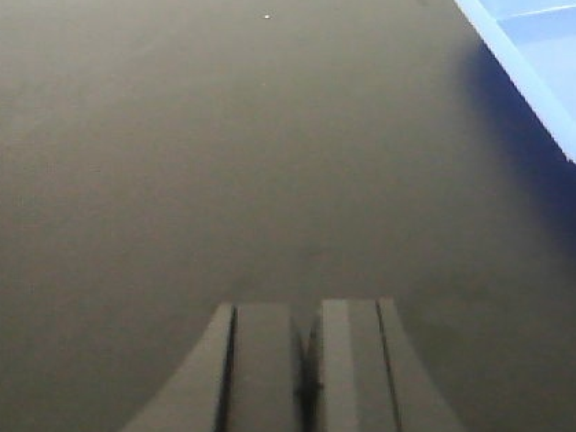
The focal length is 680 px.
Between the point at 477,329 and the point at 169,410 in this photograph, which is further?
the point at 477,329

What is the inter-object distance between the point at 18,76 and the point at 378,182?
31.7 centimetres

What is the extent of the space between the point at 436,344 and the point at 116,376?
0.13 m

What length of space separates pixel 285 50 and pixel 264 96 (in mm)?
68

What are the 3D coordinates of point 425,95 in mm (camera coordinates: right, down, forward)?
(86, -75, 415)

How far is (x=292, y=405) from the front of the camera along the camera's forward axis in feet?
0.30

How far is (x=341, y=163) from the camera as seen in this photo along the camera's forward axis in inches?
14.73

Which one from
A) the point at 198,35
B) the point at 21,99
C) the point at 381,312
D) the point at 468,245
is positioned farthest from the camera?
the point at 198,35

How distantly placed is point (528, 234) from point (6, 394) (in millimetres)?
234

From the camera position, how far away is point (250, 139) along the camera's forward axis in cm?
40.6

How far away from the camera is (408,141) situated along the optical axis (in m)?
0.38

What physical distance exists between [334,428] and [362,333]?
0.02m

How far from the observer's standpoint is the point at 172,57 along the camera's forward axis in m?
0.51

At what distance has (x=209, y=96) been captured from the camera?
45.6 centimetres

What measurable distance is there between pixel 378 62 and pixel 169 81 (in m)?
0.15

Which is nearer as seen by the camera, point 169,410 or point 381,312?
point 169,410

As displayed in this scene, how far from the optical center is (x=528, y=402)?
245 mm

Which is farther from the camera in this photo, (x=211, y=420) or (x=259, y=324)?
(x=259, y=324)

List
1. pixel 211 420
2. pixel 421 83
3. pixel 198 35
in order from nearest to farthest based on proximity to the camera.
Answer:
pixel 211 420, pixel 421 83, pixel 198 35

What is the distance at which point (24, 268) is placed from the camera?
13.51 inches

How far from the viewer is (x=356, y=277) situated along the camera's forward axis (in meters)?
0.30

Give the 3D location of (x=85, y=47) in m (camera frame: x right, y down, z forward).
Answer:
(-0.164, -0.137, 0.549)

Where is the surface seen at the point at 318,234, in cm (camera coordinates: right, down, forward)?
(1.5, 0.9, 33.1)
